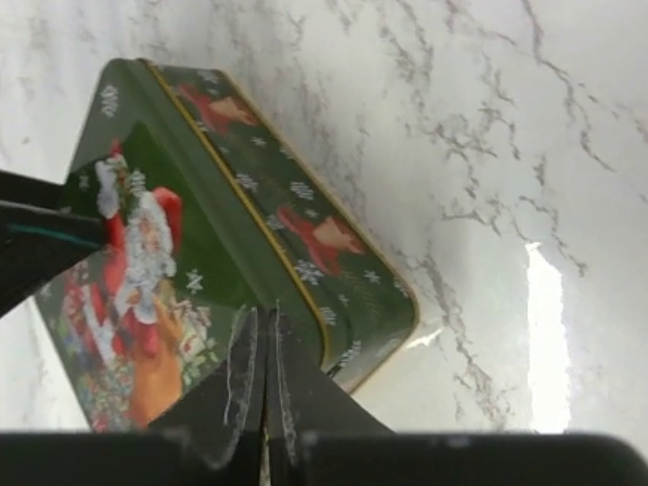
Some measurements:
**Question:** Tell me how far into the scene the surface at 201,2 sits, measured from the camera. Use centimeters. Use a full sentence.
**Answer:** The surface at 201,2 appears at a camera distance of 29.7 cm.

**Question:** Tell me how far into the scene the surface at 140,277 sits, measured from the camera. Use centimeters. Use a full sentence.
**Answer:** The surface at 140,277 appears at a camera distance of 24.1 cm.

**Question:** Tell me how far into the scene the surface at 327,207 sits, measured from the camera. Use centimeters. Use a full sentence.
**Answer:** The surface at 327,207 appears at a camera distance of 24.3 cm.

